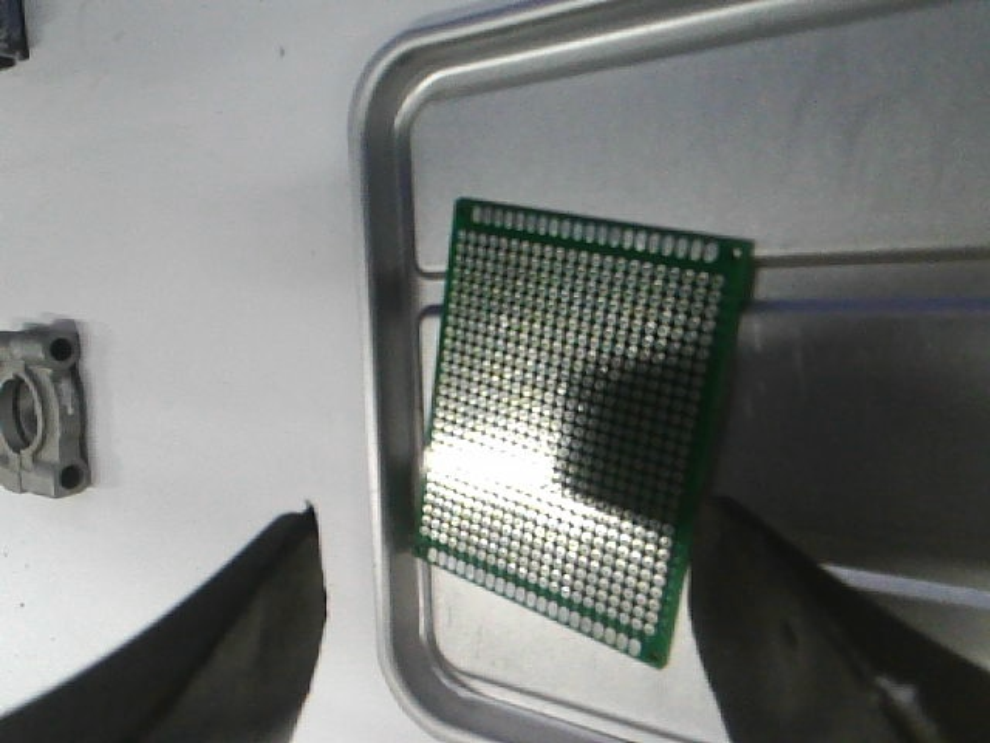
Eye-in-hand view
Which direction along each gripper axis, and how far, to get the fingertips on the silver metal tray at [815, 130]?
Right 0.047 m, up 0.061 m and forward 0.027 m
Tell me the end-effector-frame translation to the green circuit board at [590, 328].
Right 0.015 m, up 0.025 m and forward 0.038 m
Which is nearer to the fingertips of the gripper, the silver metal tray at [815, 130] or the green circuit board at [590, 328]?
The green circuit board
